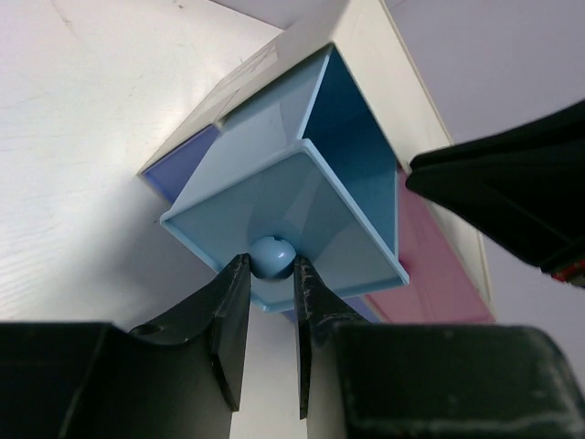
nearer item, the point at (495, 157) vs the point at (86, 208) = point at (495, 157)
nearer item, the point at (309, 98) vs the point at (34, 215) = point at (309, 98)
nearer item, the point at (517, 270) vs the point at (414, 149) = point at (414, 149)
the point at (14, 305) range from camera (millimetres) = 169
